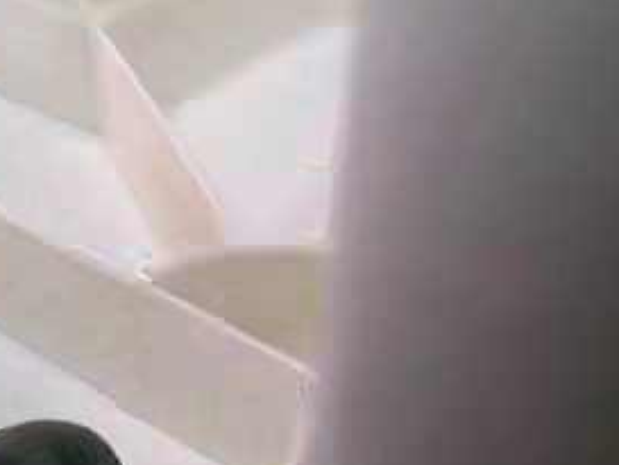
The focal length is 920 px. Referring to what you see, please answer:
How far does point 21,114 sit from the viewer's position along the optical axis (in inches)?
7.44

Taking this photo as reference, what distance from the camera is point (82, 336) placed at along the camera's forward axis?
147 mm

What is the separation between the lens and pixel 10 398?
146mm

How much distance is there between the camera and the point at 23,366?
148mm

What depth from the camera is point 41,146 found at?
183 millimetres
